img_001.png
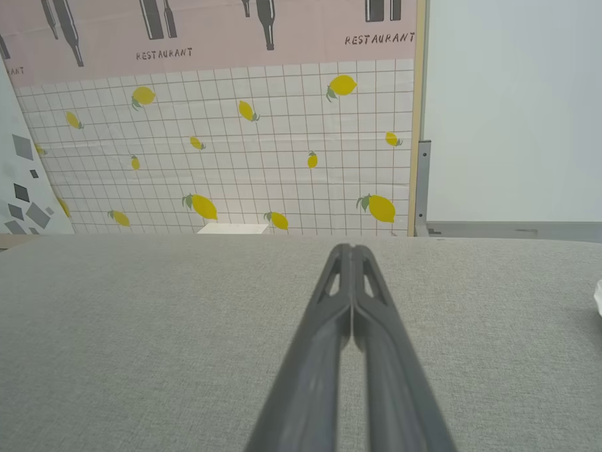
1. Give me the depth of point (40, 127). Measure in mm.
1138 mm.
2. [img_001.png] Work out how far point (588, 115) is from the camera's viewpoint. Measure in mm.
828 mm.
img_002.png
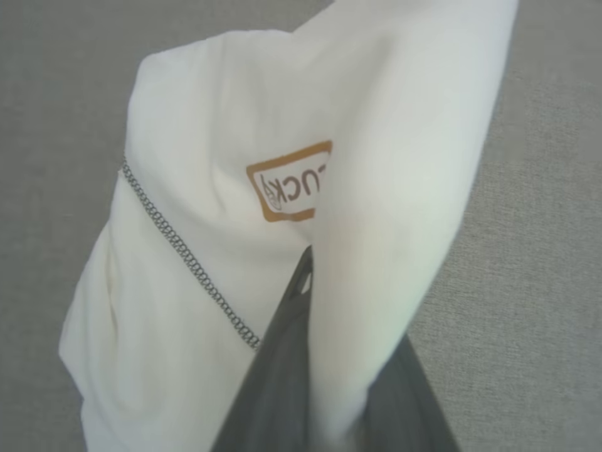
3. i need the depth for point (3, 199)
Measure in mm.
179 mm.
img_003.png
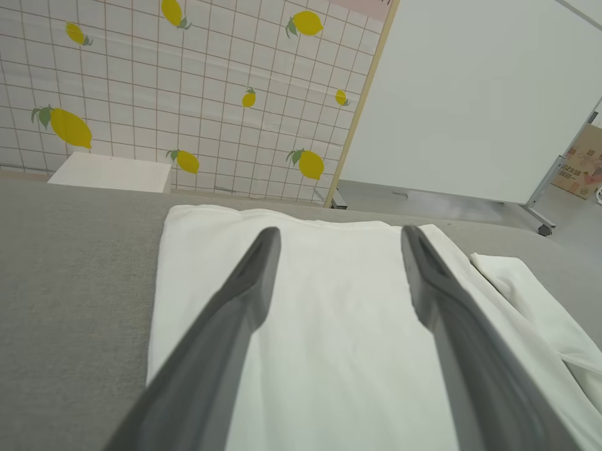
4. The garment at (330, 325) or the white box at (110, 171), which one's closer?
The garment.
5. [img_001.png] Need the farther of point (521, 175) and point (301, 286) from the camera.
Point (521, 175).
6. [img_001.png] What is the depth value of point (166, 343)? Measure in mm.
329 mm.
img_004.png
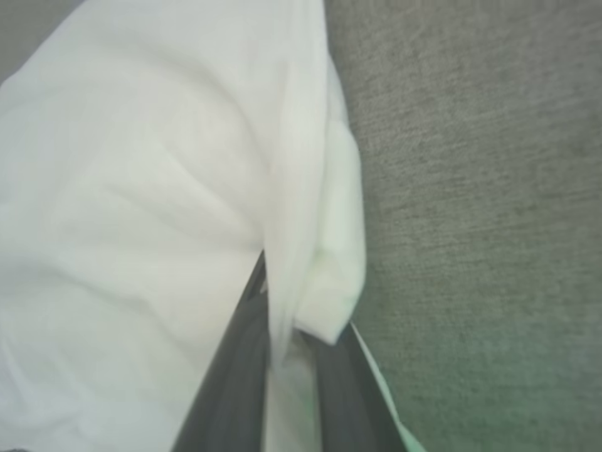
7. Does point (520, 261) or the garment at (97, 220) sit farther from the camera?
The garment at (97, 220).
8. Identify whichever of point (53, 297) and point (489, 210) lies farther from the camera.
Point (53, 297).
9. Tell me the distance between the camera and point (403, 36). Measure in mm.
93 mm.
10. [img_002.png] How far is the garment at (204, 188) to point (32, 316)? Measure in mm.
121 mm.
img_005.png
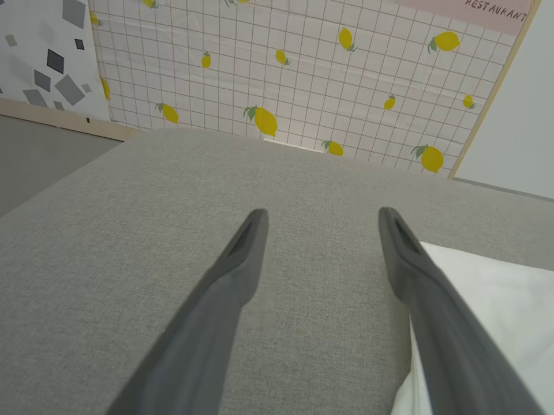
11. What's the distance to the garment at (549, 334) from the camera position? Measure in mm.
219 mm.
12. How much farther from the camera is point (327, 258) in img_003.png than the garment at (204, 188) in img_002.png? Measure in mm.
183 mm.
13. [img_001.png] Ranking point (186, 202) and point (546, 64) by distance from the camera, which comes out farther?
Point (186, 202).
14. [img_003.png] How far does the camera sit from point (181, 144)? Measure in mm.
801 mm.
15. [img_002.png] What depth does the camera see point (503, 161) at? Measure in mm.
197 mm.
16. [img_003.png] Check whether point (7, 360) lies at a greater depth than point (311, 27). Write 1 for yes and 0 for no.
0
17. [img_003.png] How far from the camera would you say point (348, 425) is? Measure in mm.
197 mm.
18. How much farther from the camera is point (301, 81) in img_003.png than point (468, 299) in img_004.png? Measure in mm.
670 mm.
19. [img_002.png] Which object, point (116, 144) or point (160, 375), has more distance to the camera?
Point (116, 144).
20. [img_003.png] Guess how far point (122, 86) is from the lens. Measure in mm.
696 mm.
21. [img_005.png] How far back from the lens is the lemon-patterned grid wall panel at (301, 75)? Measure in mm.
856 mm.
